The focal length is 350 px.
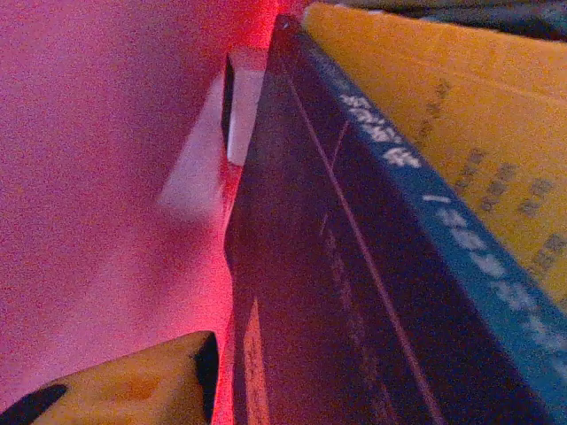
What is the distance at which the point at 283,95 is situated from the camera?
0.345 feet

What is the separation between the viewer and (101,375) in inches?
2.70

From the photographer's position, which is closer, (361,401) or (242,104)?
(361,401)

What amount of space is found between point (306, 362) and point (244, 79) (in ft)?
0.36

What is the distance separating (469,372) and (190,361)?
60 millimetres

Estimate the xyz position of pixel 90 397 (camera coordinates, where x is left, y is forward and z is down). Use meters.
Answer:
(0.034, 0.061, 0.032)

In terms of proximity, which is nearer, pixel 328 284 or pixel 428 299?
pixel 428 299

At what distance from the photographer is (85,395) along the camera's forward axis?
0.06 m

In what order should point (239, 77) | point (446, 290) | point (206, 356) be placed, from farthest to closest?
point (239, 77) → point (206, 356) → point (446, 290)

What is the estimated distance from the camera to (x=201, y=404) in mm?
84

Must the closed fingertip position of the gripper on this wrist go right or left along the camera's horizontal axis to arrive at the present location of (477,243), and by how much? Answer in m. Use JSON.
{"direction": "right", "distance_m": 0.022}

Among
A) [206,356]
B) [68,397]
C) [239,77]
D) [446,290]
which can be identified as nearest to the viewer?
[446,290]

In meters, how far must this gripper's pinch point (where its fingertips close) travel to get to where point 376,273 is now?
0.05

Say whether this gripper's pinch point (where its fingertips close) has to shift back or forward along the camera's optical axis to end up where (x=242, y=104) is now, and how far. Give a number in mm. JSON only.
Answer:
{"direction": "forward", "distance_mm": 49}

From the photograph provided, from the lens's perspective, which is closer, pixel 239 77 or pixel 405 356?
pixel 405 356

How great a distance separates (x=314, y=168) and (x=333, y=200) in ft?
0.04

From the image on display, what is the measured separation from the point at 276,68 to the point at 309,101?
0.04m

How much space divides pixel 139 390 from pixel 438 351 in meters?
0.06

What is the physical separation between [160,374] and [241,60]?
12.1 centimetres

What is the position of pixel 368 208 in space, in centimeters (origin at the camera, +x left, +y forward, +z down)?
(-1.3, 5.2, -0.1)

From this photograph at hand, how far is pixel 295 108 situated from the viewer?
92 mm

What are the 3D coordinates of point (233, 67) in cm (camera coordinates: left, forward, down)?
(2.0, 13.9, -6.0)

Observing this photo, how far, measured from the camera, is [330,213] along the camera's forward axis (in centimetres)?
6.5

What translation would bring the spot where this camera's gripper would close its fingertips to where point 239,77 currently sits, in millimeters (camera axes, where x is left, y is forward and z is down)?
(18, 44, -90)

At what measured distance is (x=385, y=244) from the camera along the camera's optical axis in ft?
0.16

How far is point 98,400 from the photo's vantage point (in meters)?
0.06

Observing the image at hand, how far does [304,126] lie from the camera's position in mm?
84
